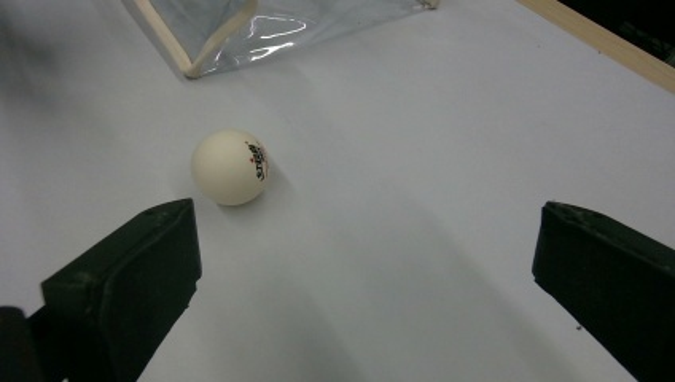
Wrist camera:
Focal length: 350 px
Quick check: width of the ball at [231, 167] in centimeters? Round it. Answer in JSON. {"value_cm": 4}
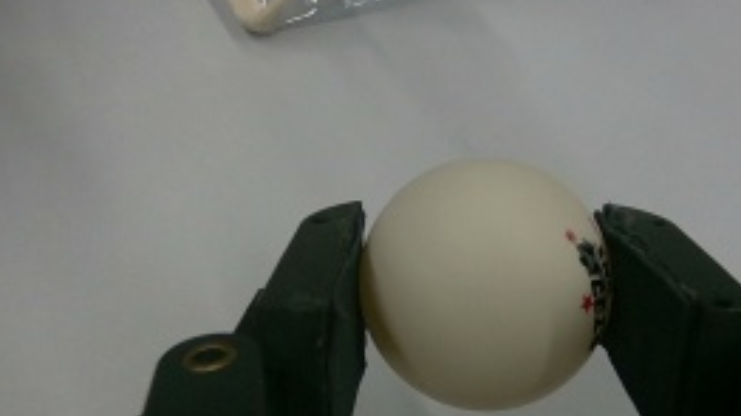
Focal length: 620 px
Quick check: width of the cream-white ball at [482, 284] in centimeters? Round it. Answer in JSON. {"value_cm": 3}
